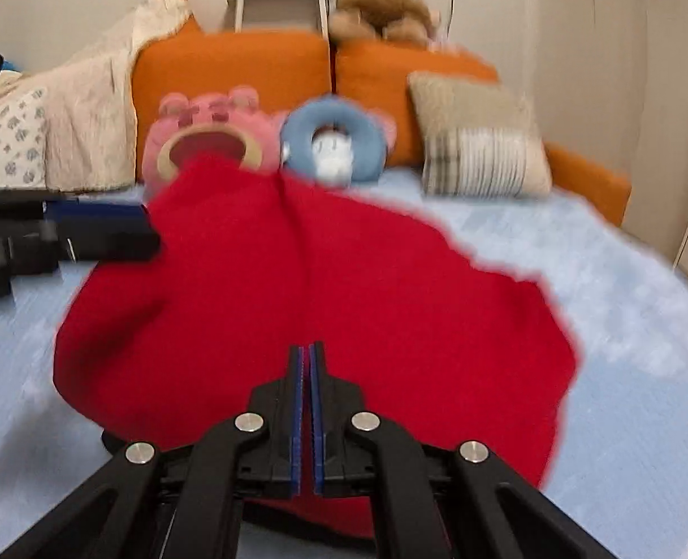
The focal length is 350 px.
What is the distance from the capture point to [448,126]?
807mm

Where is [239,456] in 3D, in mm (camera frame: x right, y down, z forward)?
(-22, 40, 67)

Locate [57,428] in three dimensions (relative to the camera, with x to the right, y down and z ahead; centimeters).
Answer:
(-27.9, 15.6, 23.4)

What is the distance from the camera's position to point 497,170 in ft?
2.61

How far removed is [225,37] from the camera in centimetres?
75.8

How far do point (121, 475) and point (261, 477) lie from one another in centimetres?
3.0

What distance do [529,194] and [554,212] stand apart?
0.365 ft

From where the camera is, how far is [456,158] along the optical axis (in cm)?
80.2

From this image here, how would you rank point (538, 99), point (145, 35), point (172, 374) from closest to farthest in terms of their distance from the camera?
point (172, 374)
point (145, 35)
point (538, 99)

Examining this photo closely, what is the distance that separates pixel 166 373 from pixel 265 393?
6.9 centimetres

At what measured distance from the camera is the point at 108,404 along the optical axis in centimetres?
12.8

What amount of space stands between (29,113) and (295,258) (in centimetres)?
91.1

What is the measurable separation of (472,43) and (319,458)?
158.7cm

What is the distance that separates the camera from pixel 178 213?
0.19 metres

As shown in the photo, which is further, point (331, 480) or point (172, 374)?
point (172, 374)

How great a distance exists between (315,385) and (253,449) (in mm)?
31

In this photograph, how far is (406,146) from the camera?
950 millimetres

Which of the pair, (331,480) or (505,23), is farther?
(505,23)

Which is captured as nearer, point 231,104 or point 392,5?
point 231,104

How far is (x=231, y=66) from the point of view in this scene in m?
0.77

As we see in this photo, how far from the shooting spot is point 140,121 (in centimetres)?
74.9

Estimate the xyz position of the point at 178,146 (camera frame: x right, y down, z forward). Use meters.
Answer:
(-0.362, -0.297, 0.667)

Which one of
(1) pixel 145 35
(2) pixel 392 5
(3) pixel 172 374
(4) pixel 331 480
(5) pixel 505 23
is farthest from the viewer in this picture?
(5) pixel 505 23
